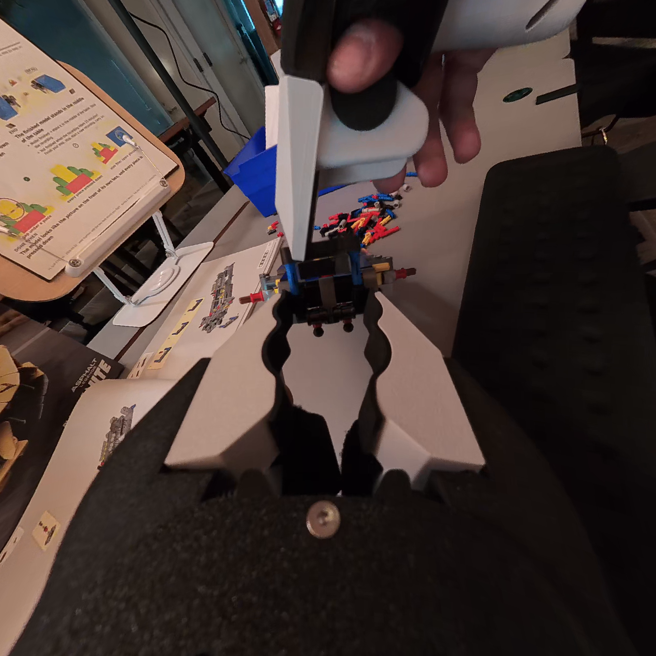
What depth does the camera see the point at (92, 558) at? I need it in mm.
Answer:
about 48 mm
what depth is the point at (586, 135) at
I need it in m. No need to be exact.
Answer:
about 0.39 m
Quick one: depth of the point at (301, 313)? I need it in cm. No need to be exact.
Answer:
about 14 cm
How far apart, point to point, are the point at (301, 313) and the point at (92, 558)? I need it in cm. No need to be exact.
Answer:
about 10 cm
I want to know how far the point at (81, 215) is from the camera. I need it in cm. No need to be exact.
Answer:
about 40 cm
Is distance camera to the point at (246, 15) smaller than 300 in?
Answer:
yes
